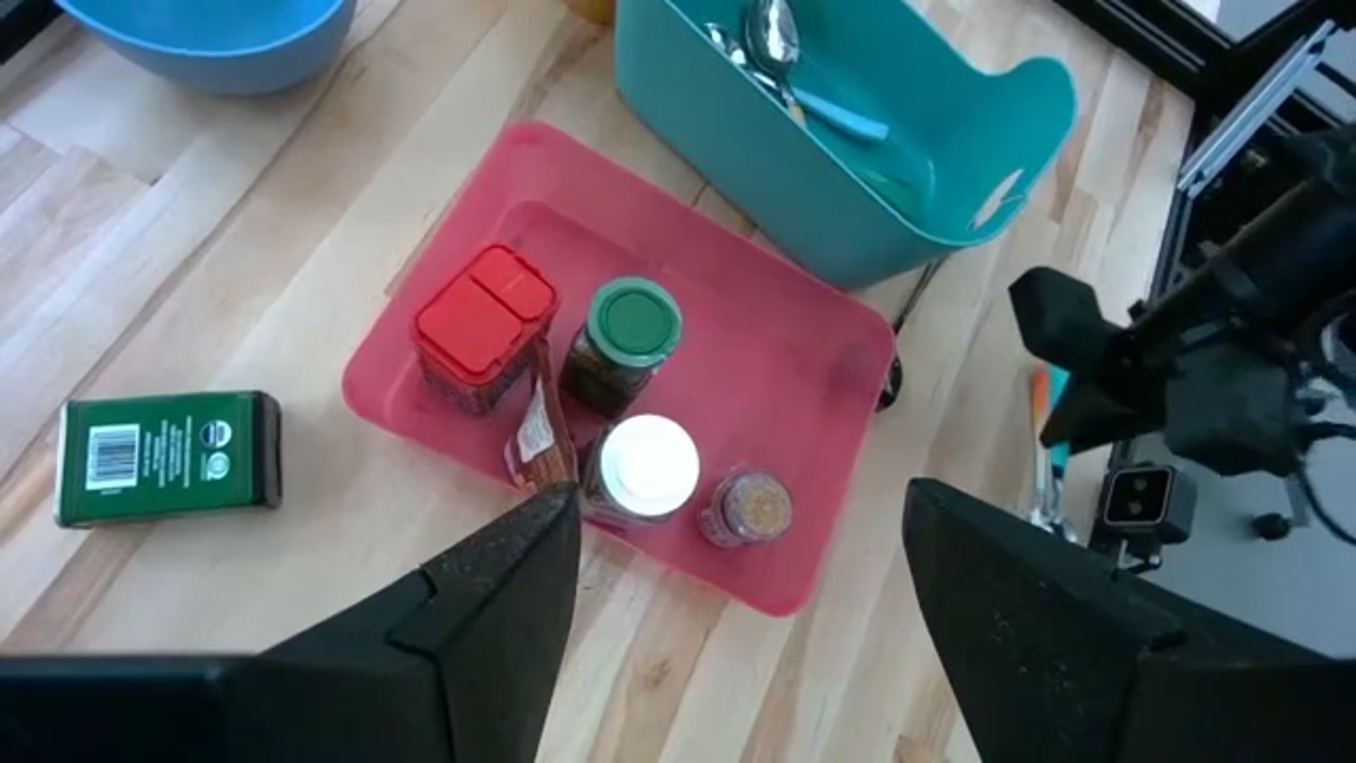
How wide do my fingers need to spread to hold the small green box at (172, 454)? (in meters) Around 0.055 meters across.
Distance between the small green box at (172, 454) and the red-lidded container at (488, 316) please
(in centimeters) Straight line: 16.1 centimeters.
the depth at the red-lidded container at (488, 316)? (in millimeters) I'd estimate 323 millimeters.
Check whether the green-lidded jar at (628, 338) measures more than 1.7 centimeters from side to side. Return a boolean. true
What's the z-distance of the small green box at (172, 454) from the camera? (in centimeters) That's 31.8 centimeters.
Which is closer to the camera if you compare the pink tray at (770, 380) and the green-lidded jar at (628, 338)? The green-lidded jar, by the look of it.
